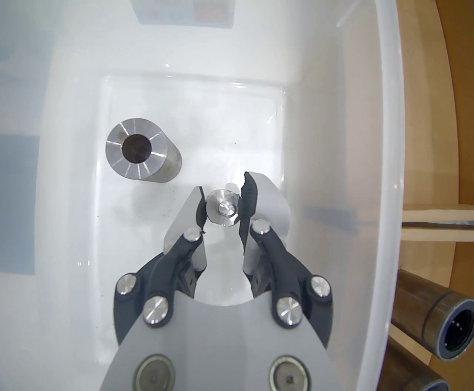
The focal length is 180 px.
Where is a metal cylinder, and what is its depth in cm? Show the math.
Position in the image: (139, 151)
Edge pixels: (140, 180), (148, 120)
Size in pixels = sqrt((148 - 140)^2 + (180 - 120)^2) = 61 px
True size: about 3.7 cm
Depth = focal length * true size / size in pixels = 180 * 3.7 / 61 = 10.9 cm
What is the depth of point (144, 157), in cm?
11.2
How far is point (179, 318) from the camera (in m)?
0.056
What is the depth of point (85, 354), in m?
0.149
